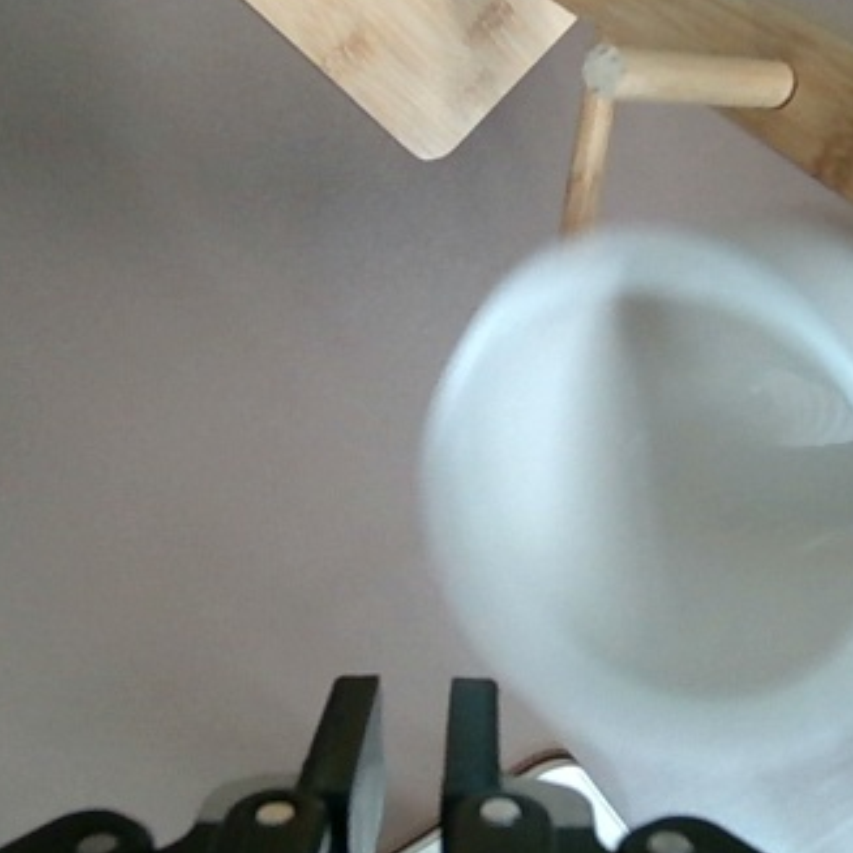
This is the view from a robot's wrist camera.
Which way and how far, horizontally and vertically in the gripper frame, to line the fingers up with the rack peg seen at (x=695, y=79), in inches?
Move 2.0 inches to the right and 4.7 inches up.
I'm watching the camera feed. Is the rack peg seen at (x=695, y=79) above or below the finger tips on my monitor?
The rack peg seen at (x=695, y=79) appears above the finger tips in the photo.
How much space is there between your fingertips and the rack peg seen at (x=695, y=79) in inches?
5.3 inches in a straight line.
